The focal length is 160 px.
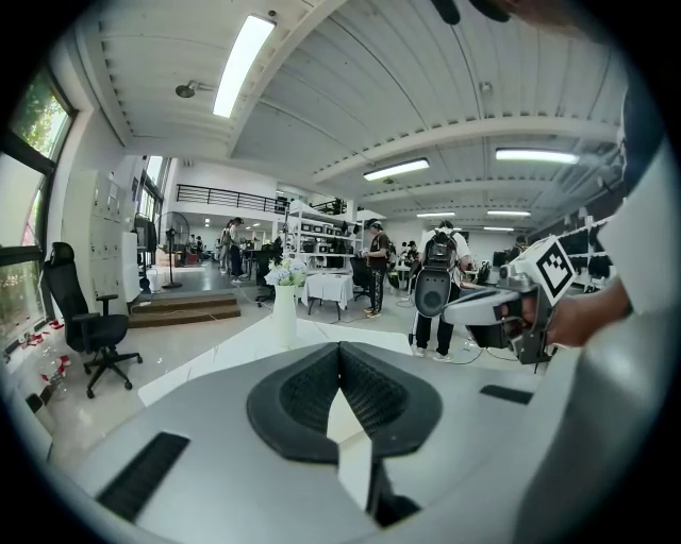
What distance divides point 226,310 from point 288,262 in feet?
7.709

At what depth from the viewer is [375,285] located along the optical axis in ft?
9.089

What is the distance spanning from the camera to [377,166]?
295.6 centimetres

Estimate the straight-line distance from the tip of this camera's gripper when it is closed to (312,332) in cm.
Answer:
63.3

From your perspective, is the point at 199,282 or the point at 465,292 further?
the point at 199,282

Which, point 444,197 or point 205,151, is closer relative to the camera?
point 205,151

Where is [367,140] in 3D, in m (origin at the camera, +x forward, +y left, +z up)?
(2.182, -0.477, 2.047)

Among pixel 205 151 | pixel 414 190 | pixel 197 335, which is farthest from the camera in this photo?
pixel 414 190

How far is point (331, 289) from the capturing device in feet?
8.080

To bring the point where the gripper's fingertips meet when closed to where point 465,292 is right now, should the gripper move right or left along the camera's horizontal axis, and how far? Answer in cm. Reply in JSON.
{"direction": "right", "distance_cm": 145.5}

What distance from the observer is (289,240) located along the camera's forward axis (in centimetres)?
340.5

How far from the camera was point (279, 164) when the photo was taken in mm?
2949

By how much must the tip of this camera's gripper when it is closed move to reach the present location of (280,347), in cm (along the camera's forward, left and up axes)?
(42.8, 22.2, -24.9)

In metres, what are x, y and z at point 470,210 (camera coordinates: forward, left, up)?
(4.257, -4.392, 1.854)

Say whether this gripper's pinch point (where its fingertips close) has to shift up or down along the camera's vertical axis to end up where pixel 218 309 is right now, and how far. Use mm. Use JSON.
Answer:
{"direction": "down", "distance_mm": 632}

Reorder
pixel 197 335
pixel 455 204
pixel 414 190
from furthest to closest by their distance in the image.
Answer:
pixel 455 204 → pixel 414 190 → pixel 197 335

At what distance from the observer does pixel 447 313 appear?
0.182 m

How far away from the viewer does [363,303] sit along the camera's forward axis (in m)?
3.419

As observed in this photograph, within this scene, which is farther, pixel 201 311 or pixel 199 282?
pixel 199 282

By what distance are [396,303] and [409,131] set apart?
10.856 ft

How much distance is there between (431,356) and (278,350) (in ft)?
5.665

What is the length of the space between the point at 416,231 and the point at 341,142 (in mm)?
3726

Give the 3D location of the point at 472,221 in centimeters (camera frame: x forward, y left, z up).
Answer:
(443.0, -461.5, 155.1)

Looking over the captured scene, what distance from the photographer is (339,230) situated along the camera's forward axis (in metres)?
3.942

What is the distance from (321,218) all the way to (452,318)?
144.69 inches

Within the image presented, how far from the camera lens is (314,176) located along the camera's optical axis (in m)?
3.552

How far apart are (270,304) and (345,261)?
6.924ft
